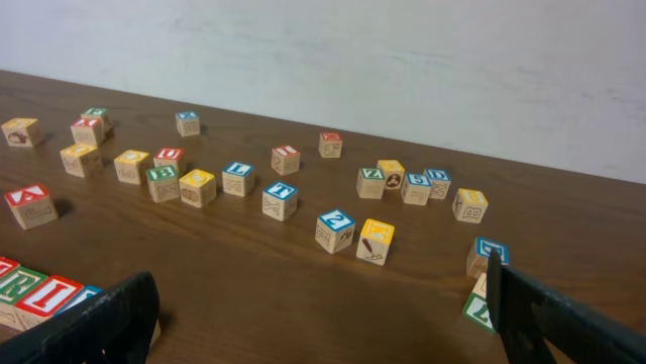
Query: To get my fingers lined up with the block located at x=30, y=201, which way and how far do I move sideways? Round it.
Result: 0.28 m left.
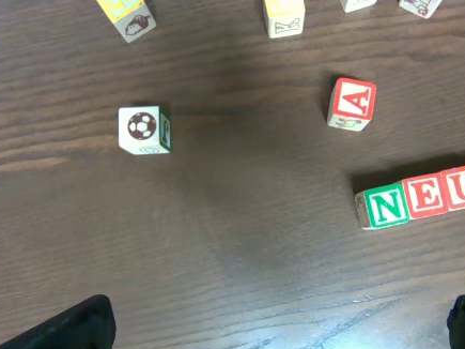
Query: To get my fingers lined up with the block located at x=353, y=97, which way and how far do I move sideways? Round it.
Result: 0.06 m right.
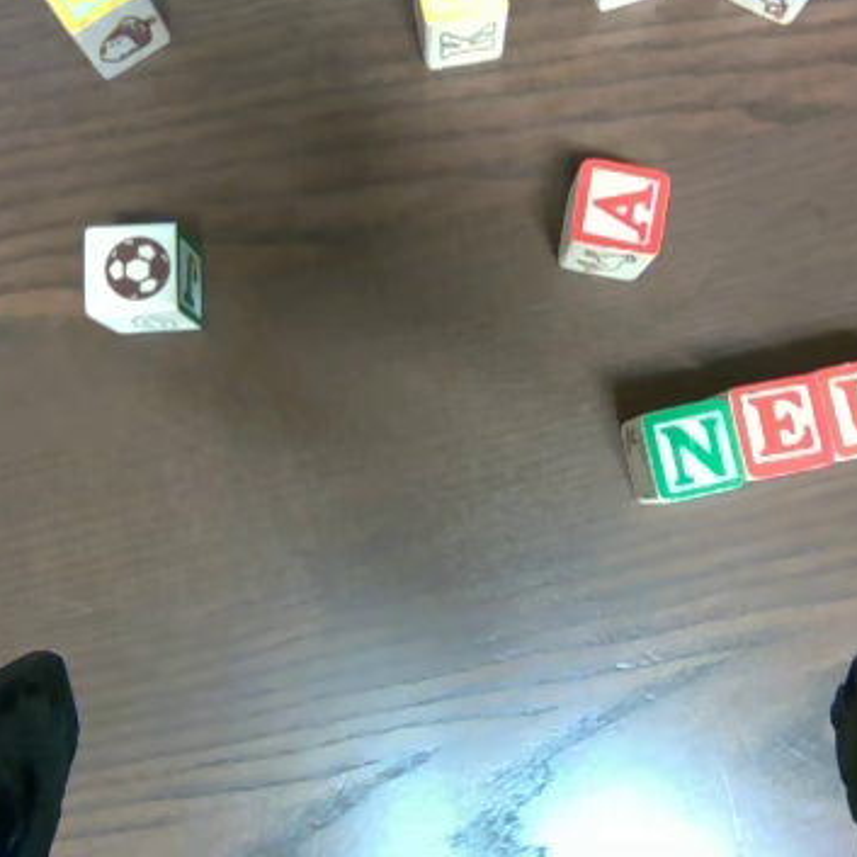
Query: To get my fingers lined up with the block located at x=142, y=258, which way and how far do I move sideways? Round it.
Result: 0.10 m left.
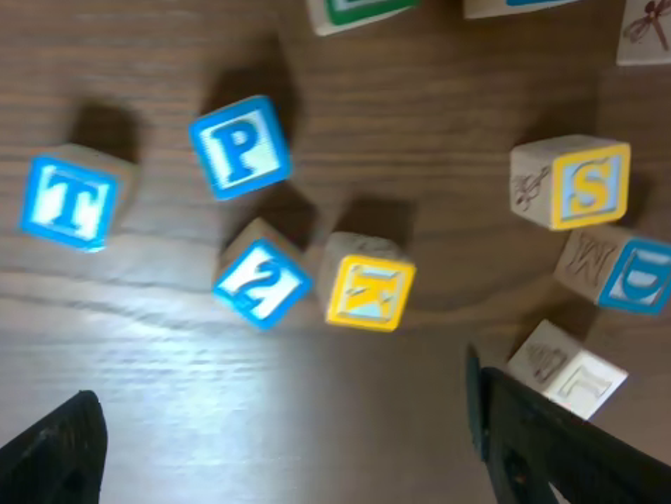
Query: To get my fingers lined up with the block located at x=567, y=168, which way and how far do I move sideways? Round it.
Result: 0.11 m right.
